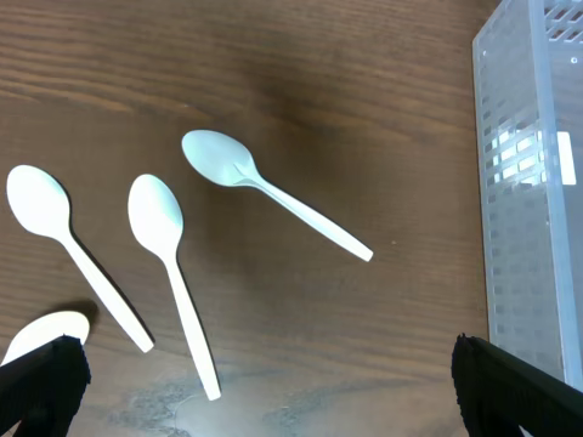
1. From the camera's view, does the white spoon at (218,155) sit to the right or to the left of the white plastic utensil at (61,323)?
Right.
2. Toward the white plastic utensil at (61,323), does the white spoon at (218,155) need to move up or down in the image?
Down.
